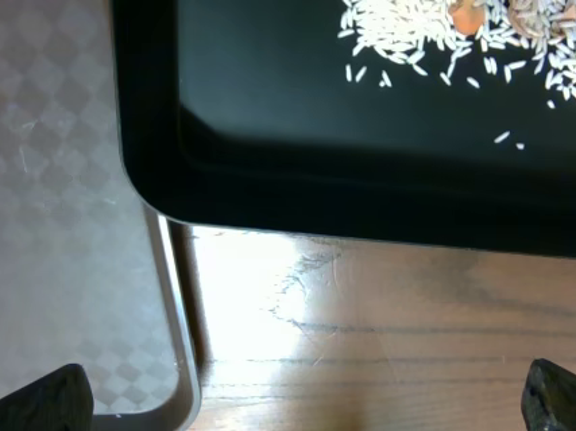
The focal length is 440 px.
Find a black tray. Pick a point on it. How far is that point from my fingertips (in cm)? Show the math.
Where the fingertips would meet: pixel (297, 401), depth ≈ 9.5 cm
Black tray: pixel (270, 147), depth ≈ 19.1 cm
Forward = object depth - fingertip depth = 19.1 - 9.5 = 9.6 cm
Right of the fingertips ≈ -1.2 cm
Down from the fingertips ≈ -7.5 cm
Distance = √(forward² + right² + down²) = √(9.6² + (-1.2)² + (-7.5)²) = 12.2 cm
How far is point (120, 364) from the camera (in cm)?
24.4
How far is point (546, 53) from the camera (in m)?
0.171
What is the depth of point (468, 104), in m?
0.183
